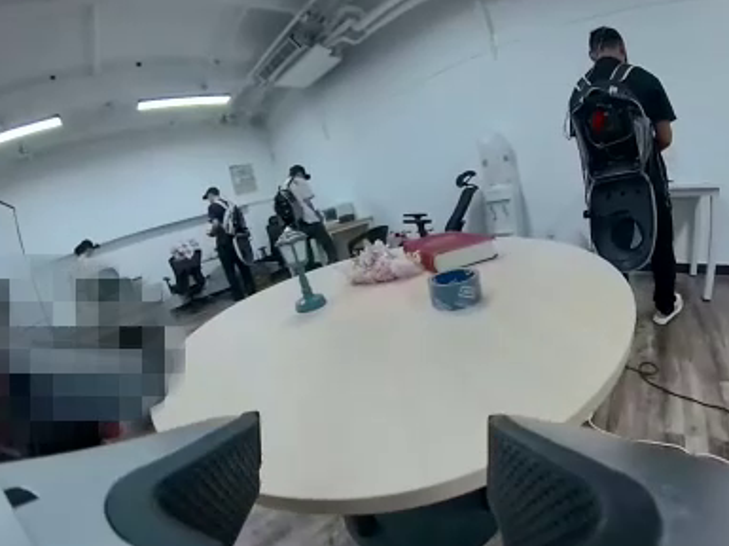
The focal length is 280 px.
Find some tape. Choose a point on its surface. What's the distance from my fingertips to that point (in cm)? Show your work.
Where the fingertips would meet: pixel (344, 410), depth ≈ 10.7 cm
Tape: pixel (457, 289), depth ≈ 46.1 cm
Ahead = object depth − fingertip depth = 46.1 − 10.7 = 35.4 cm
Right of the fingertips ≈ 16.5 cm
Down from the fingertips ≈ -3.2 cm
Distance = √(ahead² + right² + down²) = √(35.4² + 16.5² + (-3.2)²) = 39.2 cm
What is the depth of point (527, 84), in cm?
212.2
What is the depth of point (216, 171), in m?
4.679
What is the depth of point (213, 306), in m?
4.091
